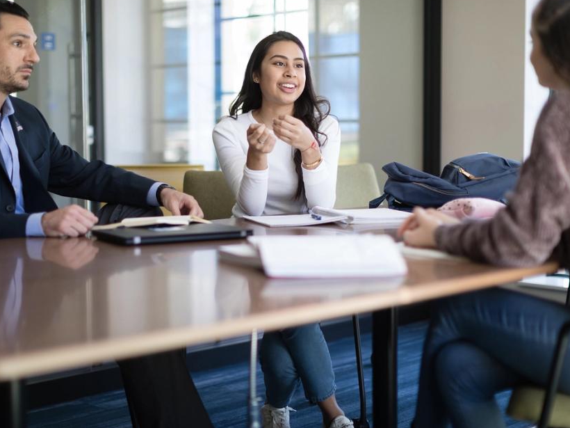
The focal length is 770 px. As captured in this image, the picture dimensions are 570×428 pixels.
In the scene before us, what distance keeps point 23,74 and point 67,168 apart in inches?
12.9

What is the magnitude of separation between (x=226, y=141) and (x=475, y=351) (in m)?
1.42

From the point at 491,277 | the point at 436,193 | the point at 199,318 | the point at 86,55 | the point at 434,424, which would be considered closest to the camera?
the point at 199,318

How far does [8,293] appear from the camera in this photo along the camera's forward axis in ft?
3.58

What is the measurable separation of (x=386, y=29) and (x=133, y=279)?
3.60 m

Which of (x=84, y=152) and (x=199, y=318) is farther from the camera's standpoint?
(x=84, y=152)

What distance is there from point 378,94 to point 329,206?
221 centimetres

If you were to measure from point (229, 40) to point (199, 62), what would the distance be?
0.77 feet

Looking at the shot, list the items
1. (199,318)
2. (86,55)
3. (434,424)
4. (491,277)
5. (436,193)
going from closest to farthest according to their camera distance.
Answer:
1. (199,318)
2. (491,277)
3. (434,424)
4. (436,193)
5. (86,55)

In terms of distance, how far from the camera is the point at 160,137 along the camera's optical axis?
476 centimetres

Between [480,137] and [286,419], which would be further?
[480,137]

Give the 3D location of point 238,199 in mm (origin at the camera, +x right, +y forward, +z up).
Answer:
(-146, 2416, 46)

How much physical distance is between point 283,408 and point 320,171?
749mm

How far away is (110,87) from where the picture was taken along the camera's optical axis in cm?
432

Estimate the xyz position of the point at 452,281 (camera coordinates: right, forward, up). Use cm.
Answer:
(25, 116, -10)

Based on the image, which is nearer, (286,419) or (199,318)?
(199,318)

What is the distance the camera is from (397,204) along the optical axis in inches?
92.9

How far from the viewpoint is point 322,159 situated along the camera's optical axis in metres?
2.43

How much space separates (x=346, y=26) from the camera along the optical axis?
450cm

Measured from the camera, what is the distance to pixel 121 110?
4.41m

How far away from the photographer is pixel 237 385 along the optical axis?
308cm

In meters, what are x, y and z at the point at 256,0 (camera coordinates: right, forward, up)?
(-0.17, 4.52, 1.26)

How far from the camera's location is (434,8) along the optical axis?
4.48 meters
